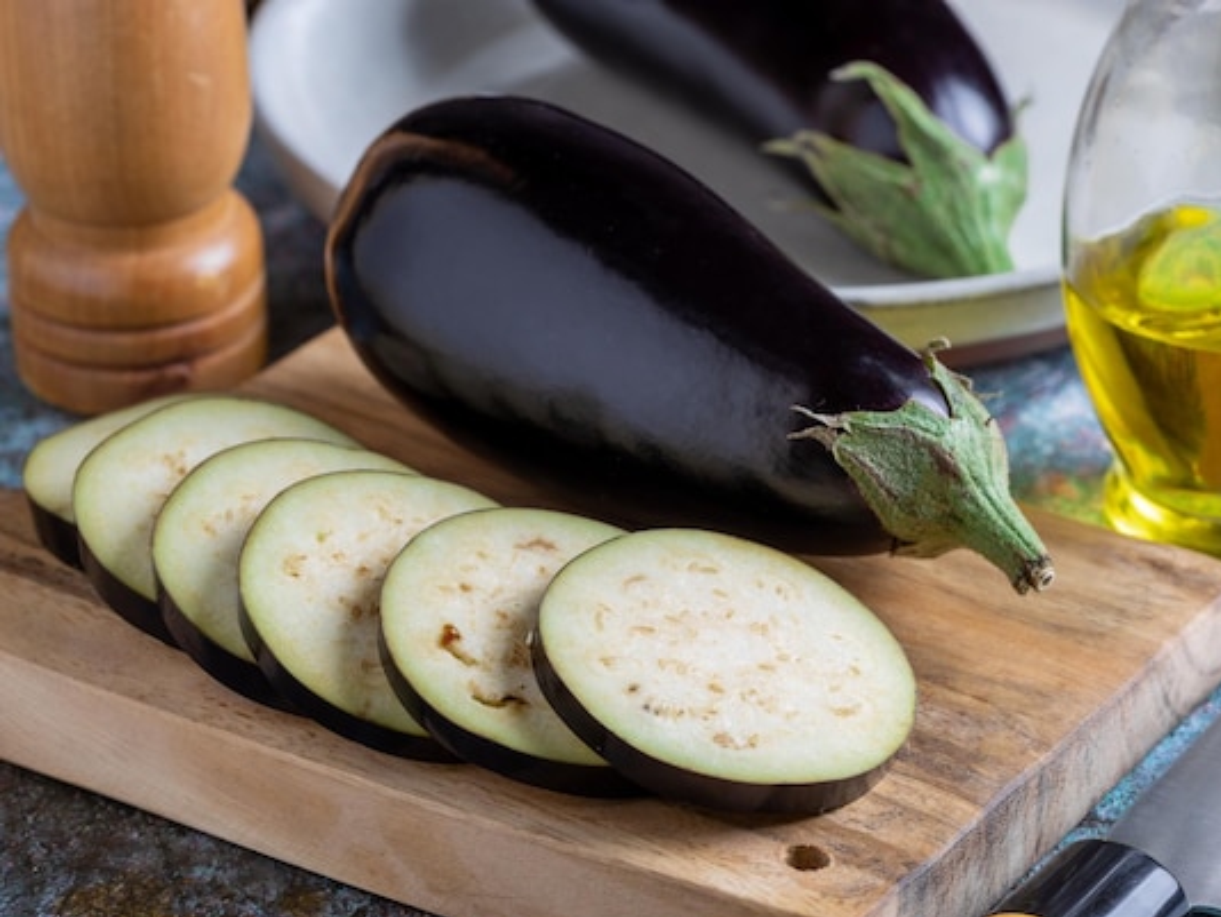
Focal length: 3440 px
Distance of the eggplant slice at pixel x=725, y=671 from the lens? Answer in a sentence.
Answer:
I'd say 26.7 in.
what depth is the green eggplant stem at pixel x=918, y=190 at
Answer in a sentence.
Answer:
The depth is 35.2 in.
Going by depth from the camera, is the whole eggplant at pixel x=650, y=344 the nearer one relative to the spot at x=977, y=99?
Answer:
yes
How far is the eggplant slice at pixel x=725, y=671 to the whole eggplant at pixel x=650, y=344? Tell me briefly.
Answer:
approx 3.7 in
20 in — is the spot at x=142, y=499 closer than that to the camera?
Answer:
no
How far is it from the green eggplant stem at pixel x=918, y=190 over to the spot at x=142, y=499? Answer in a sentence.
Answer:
It's about 9.8 in.
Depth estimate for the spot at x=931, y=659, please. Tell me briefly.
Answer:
Estimated at 28.9 in.
